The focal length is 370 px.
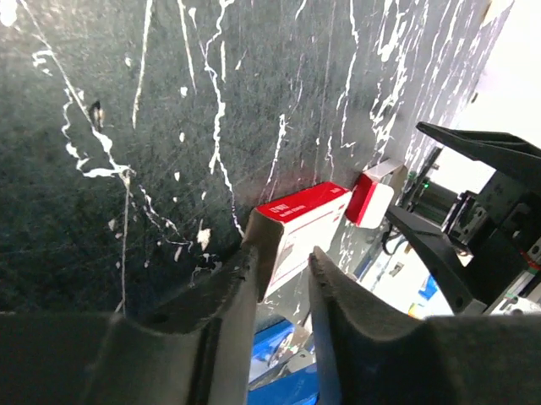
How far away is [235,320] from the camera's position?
101 mm

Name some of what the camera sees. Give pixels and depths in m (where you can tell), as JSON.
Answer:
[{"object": "stapler", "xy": [273, 346]}, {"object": "sleeve", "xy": [307, 219], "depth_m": 0.151}]

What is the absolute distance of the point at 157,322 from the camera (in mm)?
71

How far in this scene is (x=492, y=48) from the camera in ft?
1.940

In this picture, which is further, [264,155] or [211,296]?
[264,155]

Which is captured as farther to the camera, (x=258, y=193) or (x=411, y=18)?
(x=411, y=18)

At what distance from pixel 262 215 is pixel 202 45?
7.0cm

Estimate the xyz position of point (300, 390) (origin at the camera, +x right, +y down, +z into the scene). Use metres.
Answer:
(0.015, 0.092, 0.176)

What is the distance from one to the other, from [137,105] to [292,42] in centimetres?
5.5

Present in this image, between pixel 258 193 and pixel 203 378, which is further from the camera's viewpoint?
pixel 258 193

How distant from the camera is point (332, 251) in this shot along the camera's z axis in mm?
290

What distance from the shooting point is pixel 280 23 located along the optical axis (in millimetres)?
99

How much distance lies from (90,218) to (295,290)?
0.191 metres

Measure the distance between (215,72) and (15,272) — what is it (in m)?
0.059

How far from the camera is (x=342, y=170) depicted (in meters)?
0.211

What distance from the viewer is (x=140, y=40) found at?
68 millimetres

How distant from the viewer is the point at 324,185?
0.185 metres

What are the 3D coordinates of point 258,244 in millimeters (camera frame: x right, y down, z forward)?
(-5, 16, 142)
